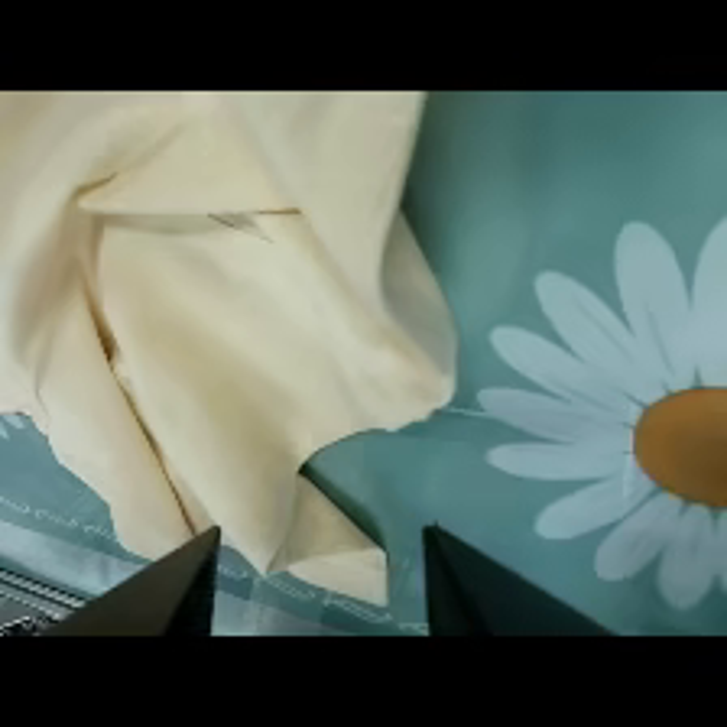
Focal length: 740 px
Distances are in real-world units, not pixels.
the spot at pixel (653, 199) to the spot at pixel (157, 232) dist ... 13.9cm
nearer the camera, the spot at pixel (439, 183) or the spot at pixel (157, 232) ... The spot at pixel (439, 183)
depth at the spot at pixel (653, 199) ... 15.8cm
the spot at pixel (89, 306) z distance from camera ... 25.6cm
the spot at pixel (670, 361) to the spot at pixel (702, 274) dist ... 2.4cm
